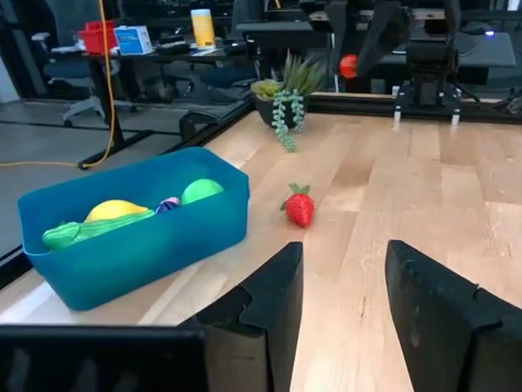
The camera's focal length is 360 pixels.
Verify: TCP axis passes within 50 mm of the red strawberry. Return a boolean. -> False
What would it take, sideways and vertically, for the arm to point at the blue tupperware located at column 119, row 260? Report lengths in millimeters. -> Needs 163 mm left and 91 mm down to point at the blue tupperware.
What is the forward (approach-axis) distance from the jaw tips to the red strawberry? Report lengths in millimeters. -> It's 257 mm.
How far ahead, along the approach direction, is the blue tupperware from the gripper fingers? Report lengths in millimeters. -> About 156 mm.
